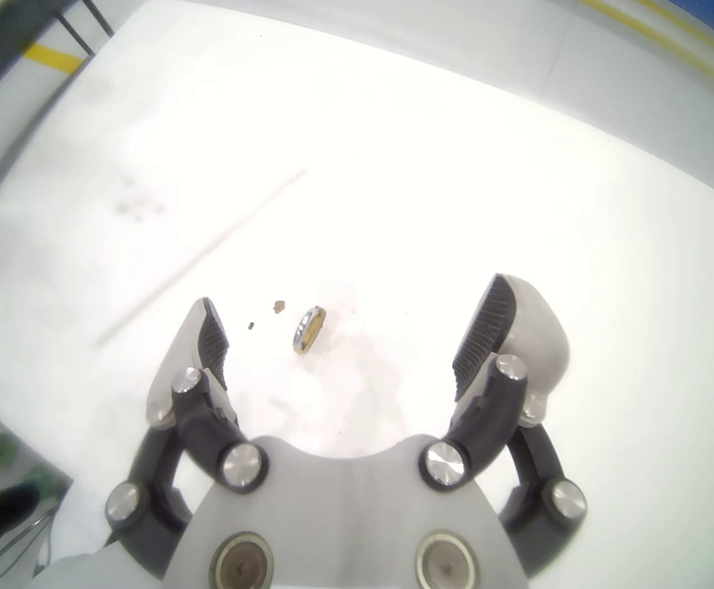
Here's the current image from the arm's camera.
(1) How far off is the point at (126, 119) from whoever took this picture?
[A] 147 mm
[B] 318 mm
Solution: [B]
(2) Can you tell how far the point at (464, 239) is from the camera?
[A] 284 mm
[B] 187 mm
Solution: [A]
(3) How far does the camera sit from the point at (481, 240)?
[A] 559 mm
[B] 1104 mm
[C] 2181 mm
[D] 283 mm
Solution: [D]
(4) Which of the point at (257, 424) and the point at (447, 179) is at the greater distance from the camera?
[A] the point at (257, 424)
[B] the point at (447, 179)
Solution: [B]
(5) camera to the point at (524, 259) distance pls
[A] 277 mm
[B] 395 mm
Solution: [A]
(6) What distance separates the point at (110, 128) from the point at (464, 239)?
[A] 446 mm
[B] 857 mm
Solution: [A]
(7) Can you tell how far the point at (110, 128) is from the camera?
[A] 315 mm
[B] 448 mm
Solution: [A]
(8) How far is the point at (481, 240) away from the point at (257, 424)?
[A] 185 mm
[B] 457 mm
[C] 290 mm
Solution: [C]
